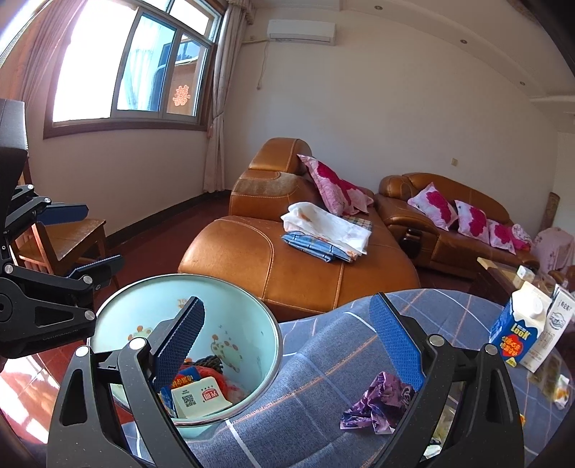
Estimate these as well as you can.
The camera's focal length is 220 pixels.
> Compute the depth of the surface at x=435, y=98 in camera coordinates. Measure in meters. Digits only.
1.784
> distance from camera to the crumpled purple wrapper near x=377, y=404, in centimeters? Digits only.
11.6
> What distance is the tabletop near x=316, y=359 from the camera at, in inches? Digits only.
7.1
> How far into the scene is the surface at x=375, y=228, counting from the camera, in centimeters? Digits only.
129.9
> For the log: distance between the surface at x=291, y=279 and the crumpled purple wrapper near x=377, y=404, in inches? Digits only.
25.2
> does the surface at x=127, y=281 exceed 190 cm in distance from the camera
No.
